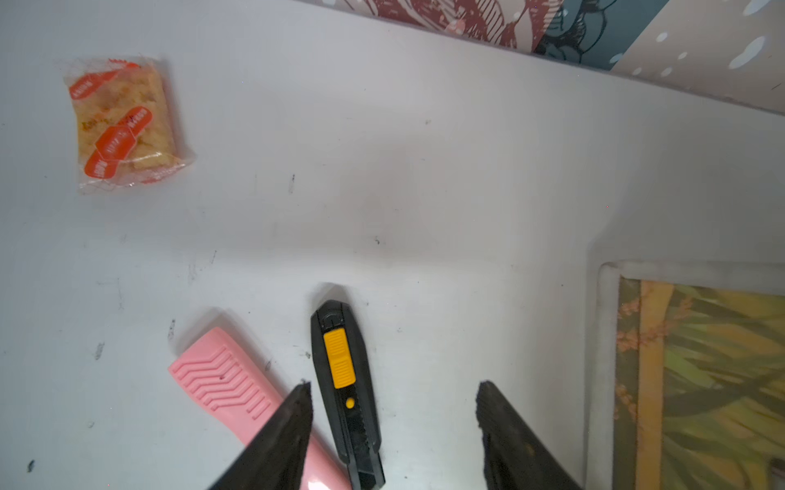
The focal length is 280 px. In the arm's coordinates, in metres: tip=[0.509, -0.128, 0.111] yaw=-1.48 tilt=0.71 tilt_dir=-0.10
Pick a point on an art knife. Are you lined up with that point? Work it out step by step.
Art knife: at (346, 390)
Going straight down, the gripper lands at: (369, 354)
Offset right in the picture: about -0.014 m
Offset up in the picture: about -0.019 m
Picture right, in the arm's axes = (cos(yaw), sin(yaw)) = (cos(-1.48), sin(-1.48)) = (0.091, -0.996)
Picture up, in the arm's axes = (-sin(yaw), cos(yaw)) = (0.996, 0.091)
Move = offset right * picture right + offset up * picture up = -0.014 * (0.091, -0.996) + (-0.019) * (0.996, 0.091) = (-0.020, 0.012) m
Target = tip + move = (0.509, -0.128) + (-0.020, 0.012) = (0.489, -0.116) m
Length of the move = sqrt((-0.020)^2 + 0.012^2) = 0.023 m
Lined up (within 0.02 m)? 0.023 >= 0.02, so no
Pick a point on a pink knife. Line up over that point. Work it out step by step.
Pink knife: at (225, 382)
Going straight down, the gripper lands at: (369, 354)
Offset right in the picture: about -0.083 m
Offset up in the picture: about -0.011 m
Picture right, in the arm's axes = (cos(yaw), sin(yaw)) = (cos(-1.48), sin(-1.48)) = (0.091, -0.996)
Picture up, in the arm's axes = (-sin(yaw), cos(yaw)) = (0.996, 0.091)
Move = offset right * picture right + offset up * picture up = -0.083 * (0.091, -0.996) + (-0.011) * (0.996, 0.091) = (-0.019, 0.082) m
Target = tip + move = (0.509, -0.128) + (-0.019, 0.082) = (0.490, -0.046) m
Length of the move = sqrt((-0.019)^2 + 0.082^2) = 0.084 m
Lined up already (within 0.02 m)? 0.084 >= 0.02, so no
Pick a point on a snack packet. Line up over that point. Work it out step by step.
Snack packet: at (123, 123)
Going straight down, the gripper lands at: (369, 354)
Offset right in the picture: about -0.157 m
Offset up in the picture: about 0.135 m
Picture right, in the arm's axes = (cos(yaw), sin(yaw)) = (cos(-1.48), sin(-1.48)) = (0.091, -0.996)
Picture up, in the arm's axes = (-sin(yaw), cos(yaw)) = (0.996, 0.091)
Move = offset right * picture right + offset up * picture up = -0.157 * (0.091, -0.996) + 0.135 * (0.996, 0.091) = (0.120, 0.169) m
Target = tip + move = (0.509, -0.128) + (0.120, 0.169) = (0.629, 0.041) m
Length of the move = sqrt(0.120^2 + 0.169^2) = 0.207 m
Lined up already (within 0.02 m)? 0.207 >= 0.02, so no
